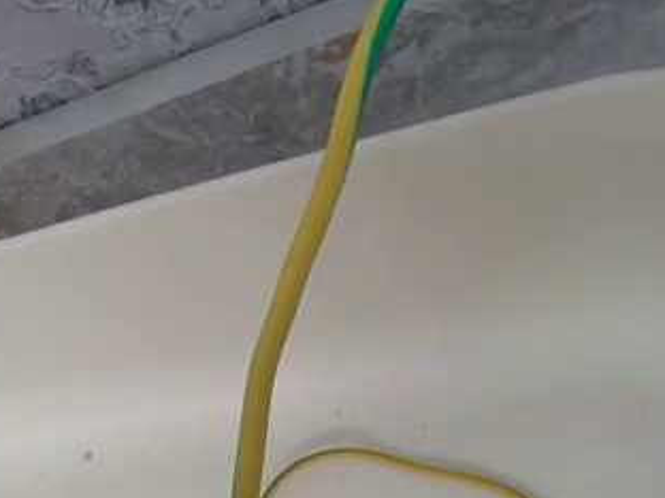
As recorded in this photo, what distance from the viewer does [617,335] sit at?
184 millimetres

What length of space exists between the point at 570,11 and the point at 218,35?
0.105 metres

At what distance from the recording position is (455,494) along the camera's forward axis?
0.179m

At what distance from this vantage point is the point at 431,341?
192mm

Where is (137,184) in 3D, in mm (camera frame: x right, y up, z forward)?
(-55, 18, 232)

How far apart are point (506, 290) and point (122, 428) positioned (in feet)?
0.321

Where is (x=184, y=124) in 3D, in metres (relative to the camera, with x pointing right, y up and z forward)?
(-0.042, 0.035, 0.236)

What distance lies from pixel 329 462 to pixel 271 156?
84 millimetres

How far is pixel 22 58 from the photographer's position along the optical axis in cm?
25.2

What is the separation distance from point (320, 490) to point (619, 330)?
0.242 ft

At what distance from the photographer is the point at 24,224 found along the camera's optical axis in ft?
0.778

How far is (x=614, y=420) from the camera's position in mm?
178

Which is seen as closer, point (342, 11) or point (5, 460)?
point (5, 460)

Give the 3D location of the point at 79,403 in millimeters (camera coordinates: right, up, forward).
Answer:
(-64, -39, 205)

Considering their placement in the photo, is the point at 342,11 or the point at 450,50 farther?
the point at 342,11

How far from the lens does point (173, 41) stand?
0.262 m

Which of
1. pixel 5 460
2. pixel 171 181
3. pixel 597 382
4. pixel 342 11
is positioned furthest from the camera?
pixel 342 11

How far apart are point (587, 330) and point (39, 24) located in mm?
174

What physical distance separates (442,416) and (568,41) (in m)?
0.100

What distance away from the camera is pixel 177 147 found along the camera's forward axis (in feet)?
0.767

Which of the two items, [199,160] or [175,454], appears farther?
[199,160]

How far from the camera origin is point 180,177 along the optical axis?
0.230 metres

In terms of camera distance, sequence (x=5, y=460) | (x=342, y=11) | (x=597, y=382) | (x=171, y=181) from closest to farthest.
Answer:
(x=597, y=382) < (x=5, y=460) < (x=171, y=181) < (x=342, y=11)
